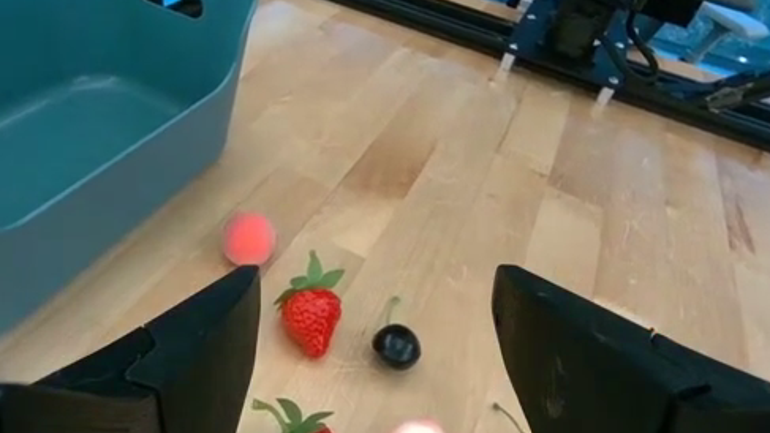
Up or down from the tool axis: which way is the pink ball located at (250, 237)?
down
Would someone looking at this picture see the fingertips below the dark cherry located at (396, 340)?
no
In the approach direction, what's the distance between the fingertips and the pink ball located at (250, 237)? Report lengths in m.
0.182m
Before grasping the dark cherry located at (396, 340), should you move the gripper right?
yes
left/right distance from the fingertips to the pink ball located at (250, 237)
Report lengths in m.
left: 0.052m
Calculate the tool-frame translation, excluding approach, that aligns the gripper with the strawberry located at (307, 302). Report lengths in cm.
left: 1.8cm; down: 8.5cm
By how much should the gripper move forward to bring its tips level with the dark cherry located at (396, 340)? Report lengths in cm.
13.0cm
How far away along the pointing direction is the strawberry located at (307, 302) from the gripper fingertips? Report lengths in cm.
13.8cm
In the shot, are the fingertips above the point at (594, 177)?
no
